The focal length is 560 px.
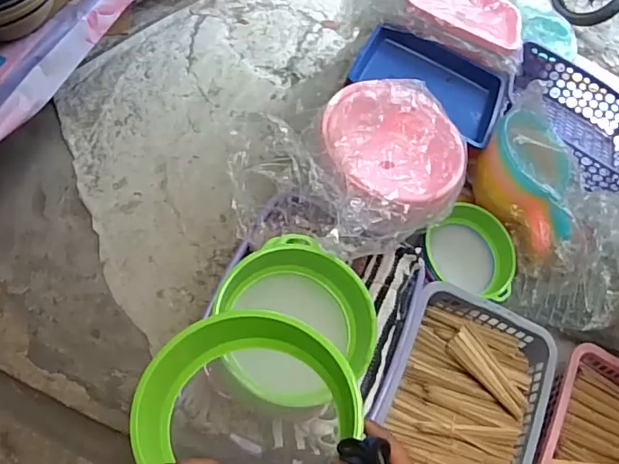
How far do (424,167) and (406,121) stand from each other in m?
0.092

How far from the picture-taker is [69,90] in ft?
5.497

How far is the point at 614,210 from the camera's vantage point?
109.3cm

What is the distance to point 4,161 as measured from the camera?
1471 mm

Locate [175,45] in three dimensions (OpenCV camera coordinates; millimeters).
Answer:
(-466, -657, 1832)

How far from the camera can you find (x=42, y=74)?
4.100 feet

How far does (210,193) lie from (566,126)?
1.059m

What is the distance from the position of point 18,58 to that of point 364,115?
0.875 m

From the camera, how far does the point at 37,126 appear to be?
1.539m

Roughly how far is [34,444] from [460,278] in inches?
44.15

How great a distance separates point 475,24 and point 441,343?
0.784 m

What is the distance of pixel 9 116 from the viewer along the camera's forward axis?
1203mm

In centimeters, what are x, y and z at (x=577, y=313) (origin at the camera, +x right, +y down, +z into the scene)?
(56.2, 17.0, 105.5)

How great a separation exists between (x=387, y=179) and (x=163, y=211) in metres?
0.887

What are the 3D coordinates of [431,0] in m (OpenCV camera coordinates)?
(0.307, -0.562, 1.257)

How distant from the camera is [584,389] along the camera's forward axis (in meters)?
1.017

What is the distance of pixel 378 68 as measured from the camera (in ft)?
4.270

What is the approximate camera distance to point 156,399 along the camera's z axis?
51.8cm
